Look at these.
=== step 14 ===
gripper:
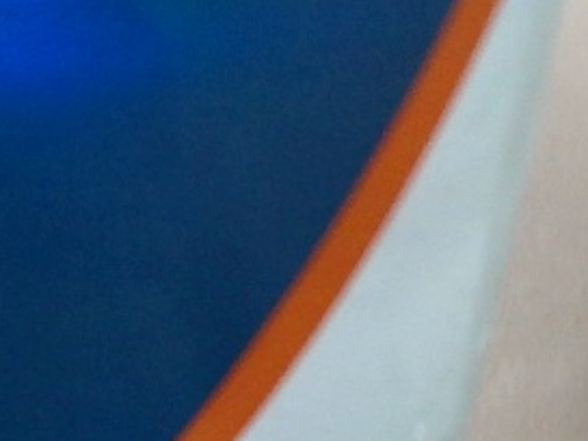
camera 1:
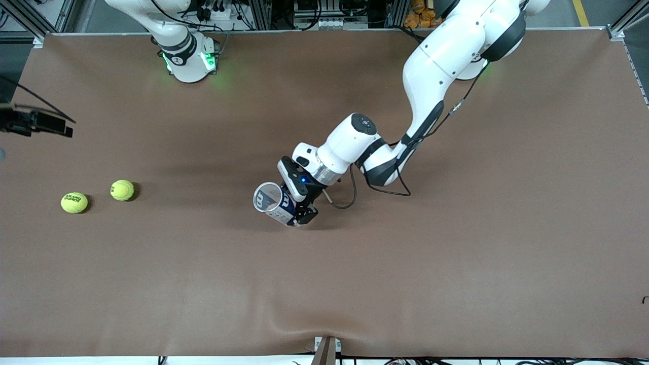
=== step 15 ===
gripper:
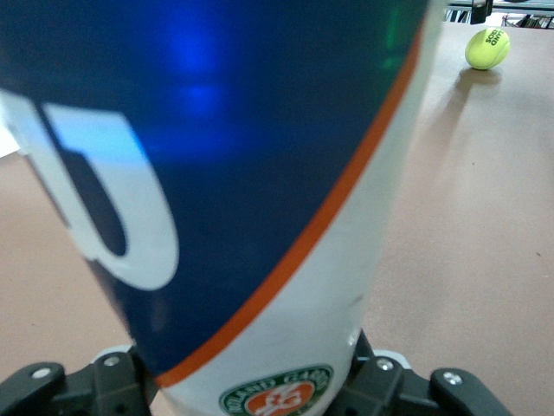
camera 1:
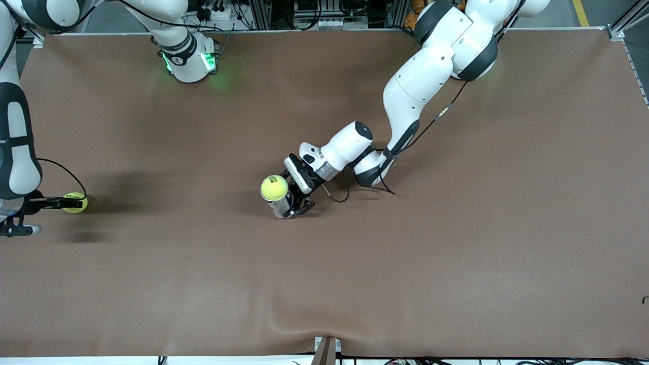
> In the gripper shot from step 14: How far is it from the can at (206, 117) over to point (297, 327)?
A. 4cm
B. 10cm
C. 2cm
C
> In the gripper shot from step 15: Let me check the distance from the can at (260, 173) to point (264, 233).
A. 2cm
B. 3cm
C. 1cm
C
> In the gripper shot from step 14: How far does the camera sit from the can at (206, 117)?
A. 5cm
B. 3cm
A
